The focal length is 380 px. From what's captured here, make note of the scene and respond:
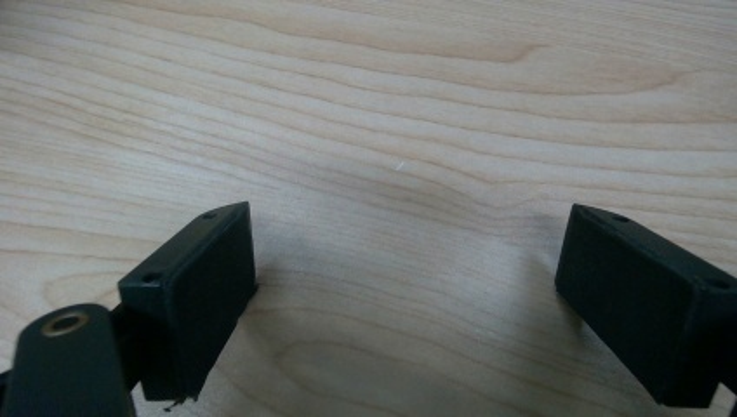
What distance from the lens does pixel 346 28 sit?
0.147 metres

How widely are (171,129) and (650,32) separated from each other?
18.1 centimetres

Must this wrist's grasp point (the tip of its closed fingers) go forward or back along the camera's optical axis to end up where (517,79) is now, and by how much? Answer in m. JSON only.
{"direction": "forward", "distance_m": 0.022}

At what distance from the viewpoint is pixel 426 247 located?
10.5cm

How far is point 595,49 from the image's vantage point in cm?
14.1

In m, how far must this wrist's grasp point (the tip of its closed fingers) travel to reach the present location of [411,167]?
0.022

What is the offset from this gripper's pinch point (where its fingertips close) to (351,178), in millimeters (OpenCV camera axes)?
(-14, -18, 4)

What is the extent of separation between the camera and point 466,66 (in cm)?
13.7

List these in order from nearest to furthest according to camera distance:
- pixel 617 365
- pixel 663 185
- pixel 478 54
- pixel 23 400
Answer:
pixel 23 400
pixel 617 365
pixel 663 185
pixel 478 54

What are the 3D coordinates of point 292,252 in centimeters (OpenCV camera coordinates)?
(-2.1, 1.2, 10.6)

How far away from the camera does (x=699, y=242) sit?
0.346 ft

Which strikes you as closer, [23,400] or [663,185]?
[23,400]

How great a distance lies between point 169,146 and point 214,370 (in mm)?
72

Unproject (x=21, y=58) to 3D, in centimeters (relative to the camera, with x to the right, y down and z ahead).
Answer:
(-13.0, -5.7, 14.1)

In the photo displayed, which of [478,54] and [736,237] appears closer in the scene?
[736,237]

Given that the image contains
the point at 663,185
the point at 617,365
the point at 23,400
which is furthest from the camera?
the point at 663,185

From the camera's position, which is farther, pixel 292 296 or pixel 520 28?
pixel 520 28

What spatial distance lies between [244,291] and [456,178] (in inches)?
2.69

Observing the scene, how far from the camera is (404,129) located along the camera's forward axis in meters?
0.124

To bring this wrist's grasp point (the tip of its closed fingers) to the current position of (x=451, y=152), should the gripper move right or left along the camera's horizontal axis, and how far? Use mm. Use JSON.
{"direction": "right", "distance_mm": 18}

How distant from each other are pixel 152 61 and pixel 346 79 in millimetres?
74

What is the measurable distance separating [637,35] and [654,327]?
0.131 metres

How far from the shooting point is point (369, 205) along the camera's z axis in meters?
0.111

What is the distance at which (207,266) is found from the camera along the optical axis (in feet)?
0.229

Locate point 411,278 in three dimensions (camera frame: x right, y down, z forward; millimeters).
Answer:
(12, 19, 102)

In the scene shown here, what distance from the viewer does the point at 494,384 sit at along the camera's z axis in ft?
0.295
